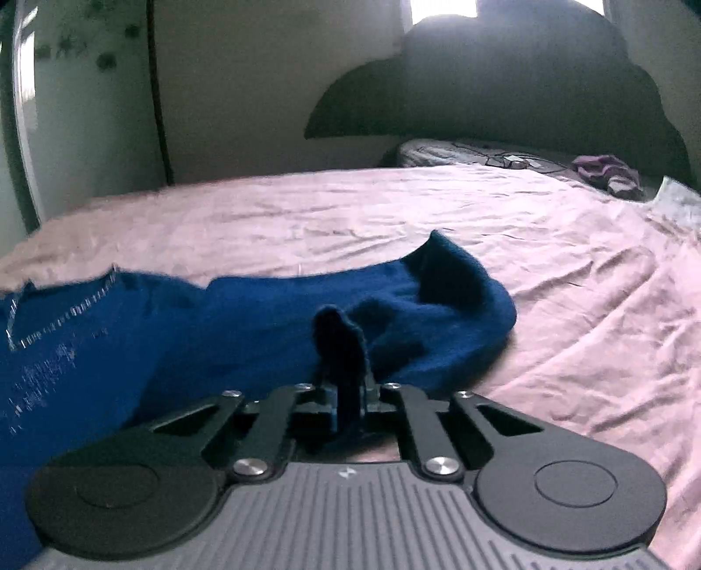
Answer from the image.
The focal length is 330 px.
From where the camera stands, is the spot at (111, 198) or the spot at (176, 107) closer? Reply in plain English. -> That's the spot at (111, 198).
At what distance from the camera does the spot at (166, 121) appear? Reply in plain English. -> 50.6in, roughly.
Looking at this photo, what's the depth of the spot at (470, 87)? Reply in plain English. -> 43.0in from the camera.
Where along the depth axis is the spot at (169, 213), counting from the camera? Reply in plain English. -> Looks like 18.6in.
